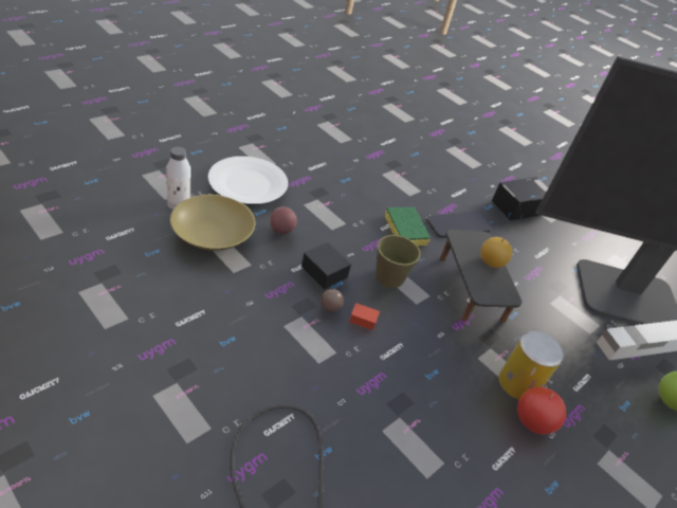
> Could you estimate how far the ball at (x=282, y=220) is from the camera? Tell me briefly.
Seen from the camera, the ball at (x=282, y=220) lies at a depth of 1.20 meters.
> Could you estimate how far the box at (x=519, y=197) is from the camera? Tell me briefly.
Seen from the camera, the box at (x=519, y=197) lies at a depth of 1.41 meters.
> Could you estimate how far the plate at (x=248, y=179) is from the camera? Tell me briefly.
Seen from the camera, the plate at (x=248, y=179) lies at a depth of 1.36 meters.
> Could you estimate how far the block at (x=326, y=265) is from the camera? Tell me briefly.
Seen from the camera, the block at (x=326, y=265) lies at a depth of 1.14 meters.
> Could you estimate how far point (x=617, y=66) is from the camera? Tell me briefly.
Seen from the camera, point (x=617, y=66) lies at a depth of 0.99 meters.
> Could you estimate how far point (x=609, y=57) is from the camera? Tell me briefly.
Seen from the camera, point (x=609, y=57) lies at a depth of 2.45 meters.
